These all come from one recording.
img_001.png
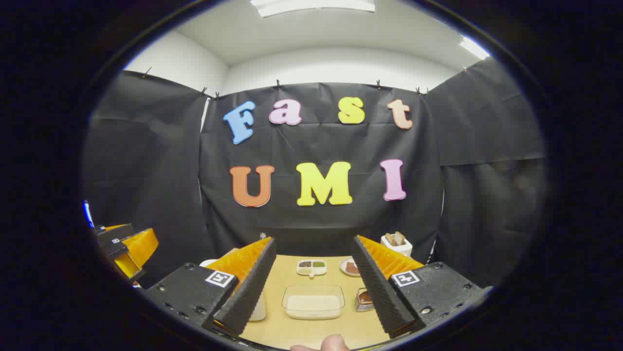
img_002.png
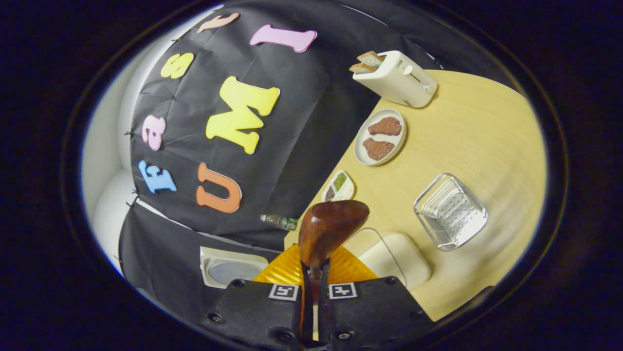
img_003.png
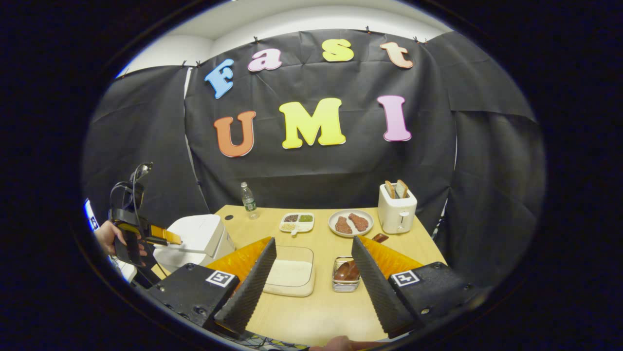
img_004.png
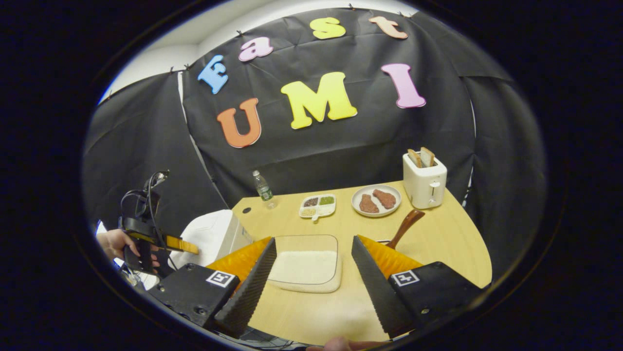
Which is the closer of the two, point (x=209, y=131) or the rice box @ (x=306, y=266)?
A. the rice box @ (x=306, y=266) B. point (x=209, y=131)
A. the rice box @ (x=306, y=266)
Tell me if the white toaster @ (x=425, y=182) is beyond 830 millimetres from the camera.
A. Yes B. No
B. No
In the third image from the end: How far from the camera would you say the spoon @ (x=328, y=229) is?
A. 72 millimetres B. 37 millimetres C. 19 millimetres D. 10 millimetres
A. 72 millimetres
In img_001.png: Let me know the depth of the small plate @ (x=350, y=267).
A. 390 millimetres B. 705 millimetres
B. 705 millimetres
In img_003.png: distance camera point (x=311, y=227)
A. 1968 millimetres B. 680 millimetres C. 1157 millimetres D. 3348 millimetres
B. 680 millimetres
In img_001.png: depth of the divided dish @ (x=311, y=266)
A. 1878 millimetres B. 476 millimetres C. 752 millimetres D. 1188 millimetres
C. 752 millimetres
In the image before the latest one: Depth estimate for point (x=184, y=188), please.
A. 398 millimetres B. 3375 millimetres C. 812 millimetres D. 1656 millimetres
C. 812 millimetres
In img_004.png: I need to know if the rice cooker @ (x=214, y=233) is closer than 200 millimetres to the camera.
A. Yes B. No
B. No
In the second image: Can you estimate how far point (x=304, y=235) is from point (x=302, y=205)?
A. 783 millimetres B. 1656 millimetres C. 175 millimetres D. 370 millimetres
A. 783 millimetres
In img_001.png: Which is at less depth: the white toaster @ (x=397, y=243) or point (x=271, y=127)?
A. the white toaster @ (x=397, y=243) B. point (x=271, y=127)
A. the white toaster @ (x=397, y=243)
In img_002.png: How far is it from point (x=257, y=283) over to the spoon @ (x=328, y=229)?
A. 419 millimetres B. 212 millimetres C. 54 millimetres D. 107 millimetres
C. 54 millimetres
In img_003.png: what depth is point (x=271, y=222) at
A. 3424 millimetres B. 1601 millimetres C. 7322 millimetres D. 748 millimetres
D. 748 millimetres
